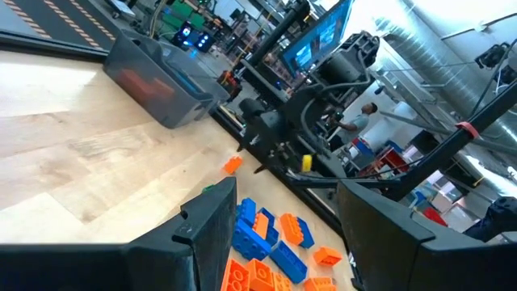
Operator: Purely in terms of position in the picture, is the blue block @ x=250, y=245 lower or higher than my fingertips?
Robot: The blue block @ x=250, y=245 is lower in the picture.
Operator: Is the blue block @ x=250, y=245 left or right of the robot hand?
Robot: left
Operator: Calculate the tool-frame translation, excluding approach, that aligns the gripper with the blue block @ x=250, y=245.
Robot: It's 1.0 in left and 7.8 in down.
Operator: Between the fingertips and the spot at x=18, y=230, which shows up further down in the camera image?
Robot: The spot at x=18, y=230 is further down in the camera image.
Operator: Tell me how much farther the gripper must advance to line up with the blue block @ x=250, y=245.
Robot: Roughly 8.0 in ahead of the tips.
